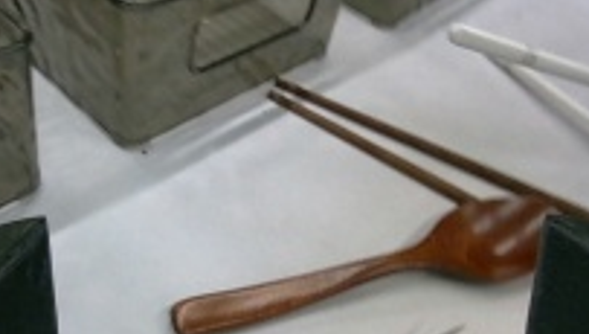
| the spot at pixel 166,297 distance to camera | 23.9 cm. |
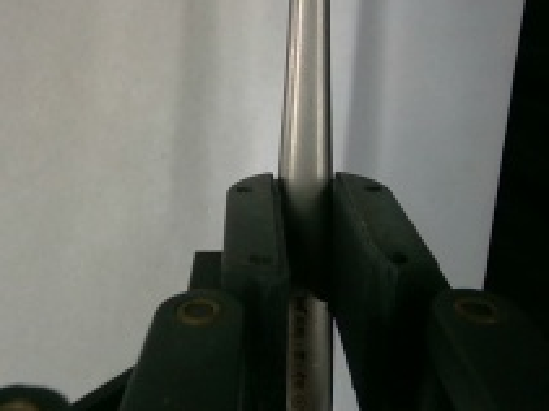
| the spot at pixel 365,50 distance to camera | 15.0 cm. |
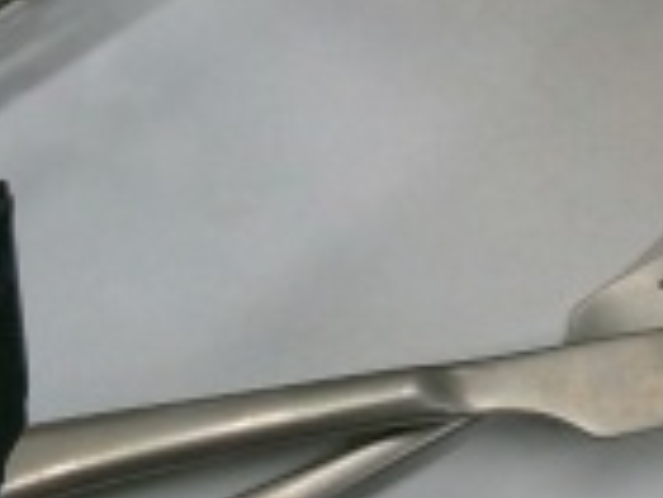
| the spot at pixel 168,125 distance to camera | 23.3 cm. |
